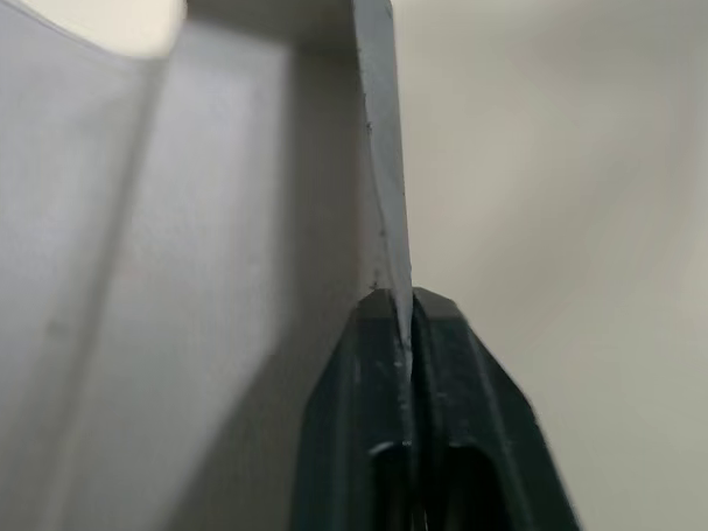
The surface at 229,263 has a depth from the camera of 0.103 m.
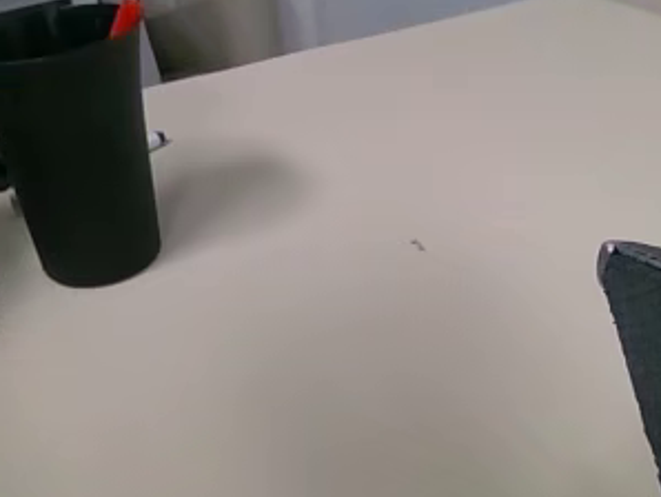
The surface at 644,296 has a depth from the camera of 0.098 m.
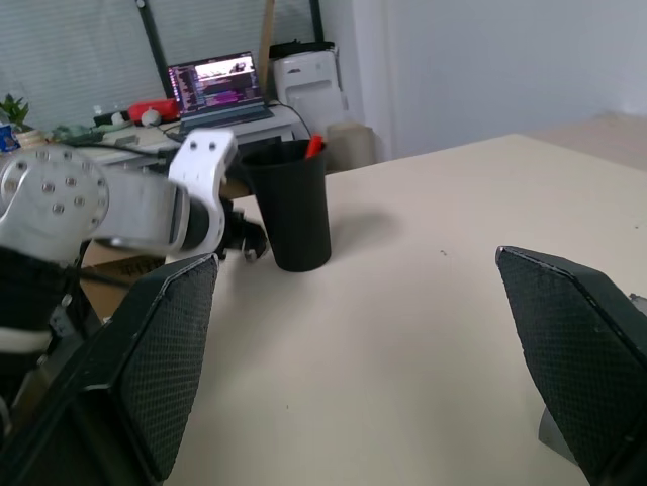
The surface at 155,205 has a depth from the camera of 0.275 m.
